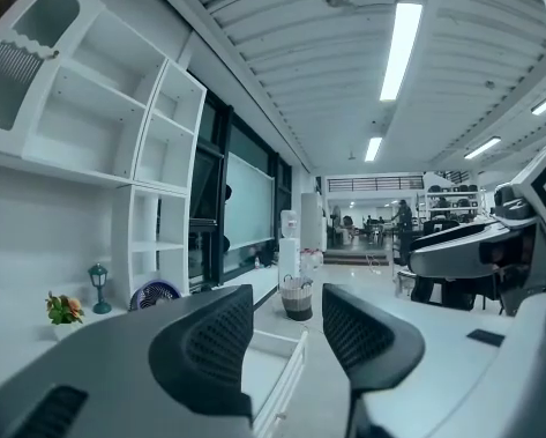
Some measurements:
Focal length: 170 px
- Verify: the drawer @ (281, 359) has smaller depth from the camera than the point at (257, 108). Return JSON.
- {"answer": true}
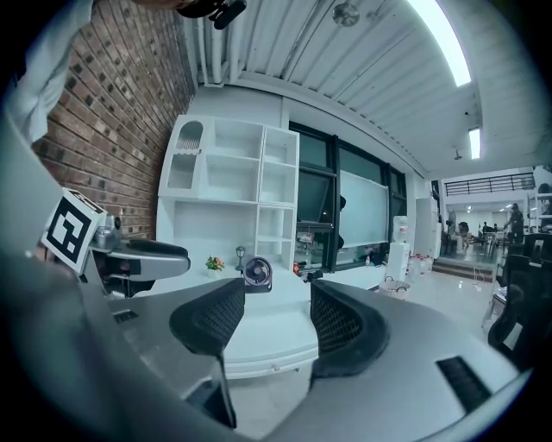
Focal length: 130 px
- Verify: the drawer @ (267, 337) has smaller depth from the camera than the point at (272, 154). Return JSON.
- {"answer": true}
